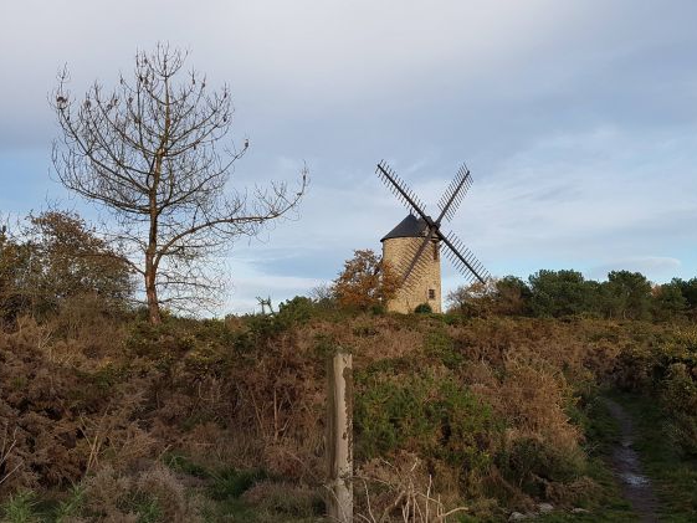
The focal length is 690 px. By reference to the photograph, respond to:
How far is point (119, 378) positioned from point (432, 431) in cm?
476

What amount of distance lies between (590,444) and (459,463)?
451 cm

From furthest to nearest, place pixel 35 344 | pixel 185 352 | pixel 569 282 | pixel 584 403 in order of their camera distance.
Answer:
pixel 569 282 → pixel 584 403 → pixel 185 352 → pixel 35 344

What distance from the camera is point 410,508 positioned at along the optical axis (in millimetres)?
7257

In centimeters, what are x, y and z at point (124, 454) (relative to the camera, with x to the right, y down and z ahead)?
(-253, 219, 799)

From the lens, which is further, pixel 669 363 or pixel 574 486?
pixel 669 363

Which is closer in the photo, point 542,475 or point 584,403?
point 542,475

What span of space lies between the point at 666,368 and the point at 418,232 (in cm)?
3096

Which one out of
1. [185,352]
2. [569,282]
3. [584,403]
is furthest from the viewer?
[569,282]

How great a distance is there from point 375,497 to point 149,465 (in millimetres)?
2694

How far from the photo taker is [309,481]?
846 cm

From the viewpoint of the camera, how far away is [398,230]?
46017 millimetres

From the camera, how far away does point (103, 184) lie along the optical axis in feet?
56.8

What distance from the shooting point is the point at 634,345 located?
19782mm

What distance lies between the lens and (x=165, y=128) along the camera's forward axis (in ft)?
56.6

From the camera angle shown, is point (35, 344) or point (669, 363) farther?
point (669, 363)

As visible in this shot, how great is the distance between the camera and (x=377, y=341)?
18781 mm

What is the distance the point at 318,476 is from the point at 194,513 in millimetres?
2412

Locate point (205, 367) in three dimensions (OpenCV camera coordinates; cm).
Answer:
(-233, 173, 1143)

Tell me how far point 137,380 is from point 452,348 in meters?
9.43

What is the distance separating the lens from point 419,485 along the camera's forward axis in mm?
7436

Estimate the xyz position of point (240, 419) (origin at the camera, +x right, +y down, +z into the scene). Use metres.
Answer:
(-1.63, 2.38, 10.54)

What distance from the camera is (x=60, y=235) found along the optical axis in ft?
59.7
